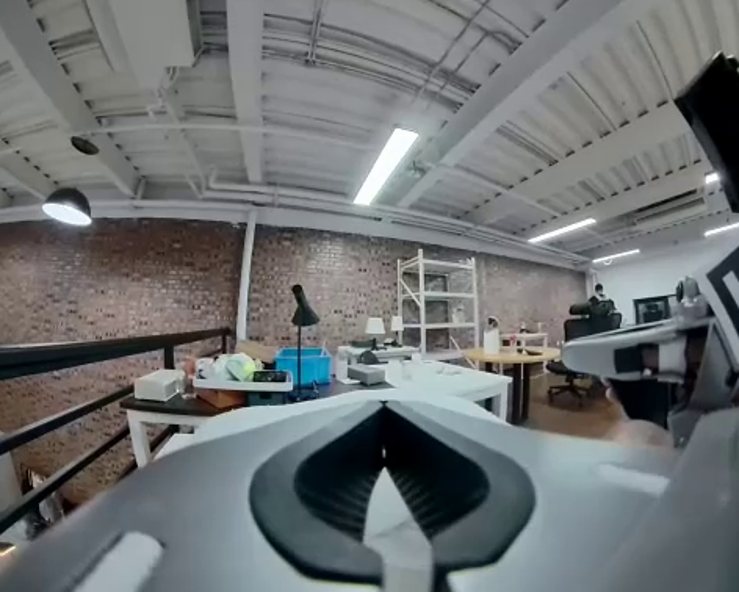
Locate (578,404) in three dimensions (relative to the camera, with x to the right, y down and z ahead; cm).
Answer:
(247.7, 133.5, 213.9)

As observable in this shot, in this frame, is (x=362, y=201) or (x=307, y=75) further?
(x=362, y=201)

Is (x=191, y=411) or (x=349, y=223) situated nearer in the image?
(x=191, y=411)

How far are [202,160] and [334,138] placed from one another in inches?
70.30

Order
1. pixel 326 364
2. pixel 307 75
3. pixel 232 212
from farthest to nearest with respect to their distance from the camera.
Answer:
pixel 232 212 > pixel 307 75 > pixel 326 364

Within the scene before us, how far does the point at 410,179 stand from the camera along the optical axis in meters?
2.681

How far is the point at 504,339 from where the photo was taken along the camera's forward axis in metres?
3.634

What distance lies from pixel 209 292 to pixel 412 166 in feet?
9.110

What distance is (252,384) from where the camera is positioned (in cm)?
81.1

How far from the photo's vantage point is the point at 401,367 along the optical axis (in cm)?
127.7

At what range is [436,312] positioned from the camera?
12.040 ft

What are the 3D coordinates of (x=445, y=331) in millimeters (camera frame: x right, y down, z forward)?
(1223, 576, 3708)

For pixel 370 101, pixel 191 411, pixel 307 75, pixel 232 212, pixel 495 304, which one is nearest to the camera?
pixel 191 411

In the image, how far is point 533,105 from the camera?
156.3cm

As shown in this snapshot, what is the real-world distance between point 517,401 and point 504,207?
2.734m

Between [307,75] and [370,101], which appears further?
[370,101]

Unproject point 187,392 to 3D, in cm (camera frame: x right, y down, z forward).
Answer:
(-79.4, 42.6, 85.8)

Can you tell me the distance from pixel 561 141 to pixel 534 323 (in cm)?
368.2

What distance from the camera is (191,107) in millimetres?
1507

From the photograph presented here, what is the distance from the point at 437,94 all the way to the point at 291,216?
232.6 cm

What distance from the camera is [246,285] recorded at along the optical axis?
272.4 centimetres

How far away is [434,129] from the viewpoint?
2.060 metres

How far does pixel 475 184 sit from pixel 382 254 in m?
1.700
